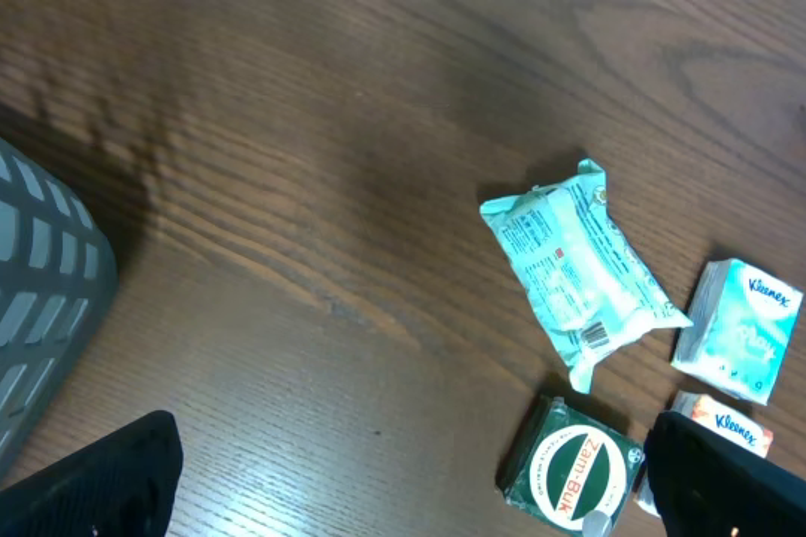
<question>Which way must the Kleenex pack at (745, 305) move to reach the printed barcode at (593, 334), left or right?</question>
<answer>left</answer>
<question>Horizontally in the frame, is the pale green wipes packet to the right or left of the hand?</question>
<answer>right</answer>
<question>The Kleenex pack is where the grey basket at (23, 273) needs to go. Does it have to move closer to the camera or farther from the camera?</question>
<answer>farther</answer>
<question>which direction should the gripper slide sideways so it gets closer to the dark green Zam-Buk tin at (566, 479)?</question>
<answer>right</answer>
